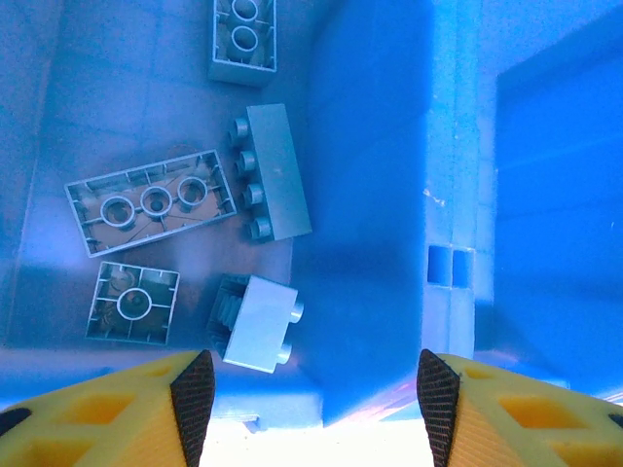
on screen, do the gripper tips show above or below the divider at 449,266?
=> below
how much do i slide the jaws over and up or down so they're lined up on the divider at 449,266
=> 3.9 cm to the right / 1.3 cm up
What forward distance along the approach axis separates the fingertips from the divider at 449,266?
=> 3.0 cm
